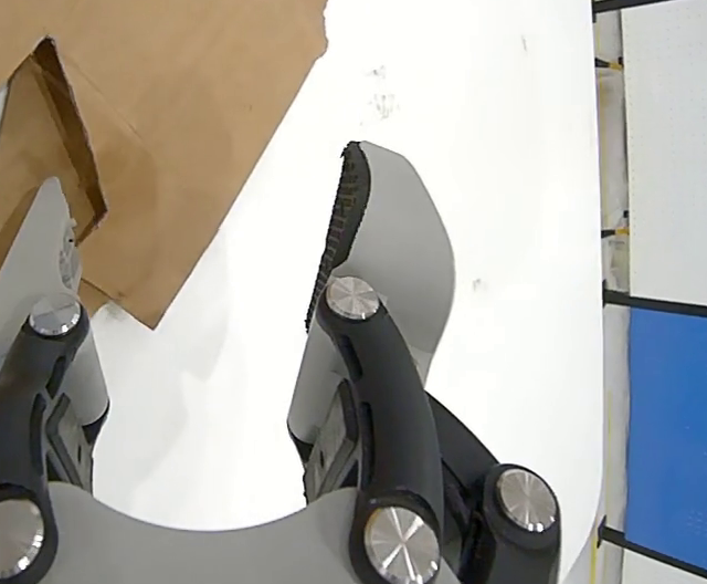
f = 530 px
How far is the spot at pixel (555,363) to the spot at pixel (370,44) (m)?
0.300
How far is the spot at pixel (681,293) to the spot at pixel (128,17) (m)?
3.297
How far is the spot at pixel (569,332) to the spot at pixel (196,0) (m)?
0.397
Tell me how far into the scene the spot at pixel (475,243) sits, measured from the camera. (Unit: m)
0.320
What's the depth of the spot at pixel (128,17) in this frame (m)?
0.126
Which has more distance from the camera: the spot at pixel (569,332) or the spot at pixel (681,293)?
spot at pixel (681,293)
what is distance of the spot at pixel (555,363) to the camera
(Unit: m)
0.440
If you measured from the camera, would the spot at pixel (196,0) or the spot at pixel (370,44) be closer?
spot at pixel (196,0)
